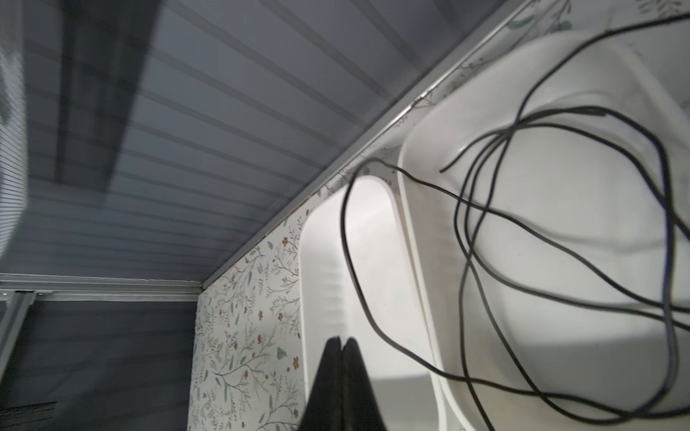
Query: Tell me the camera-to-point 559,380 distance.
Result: 19.2 centimetres
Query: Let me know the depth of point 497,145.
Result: 24.4 centimetres
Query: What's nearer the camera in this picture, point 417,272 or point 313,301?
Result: point 417,272
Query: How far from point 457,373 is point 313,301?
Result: 18.5 centimetres
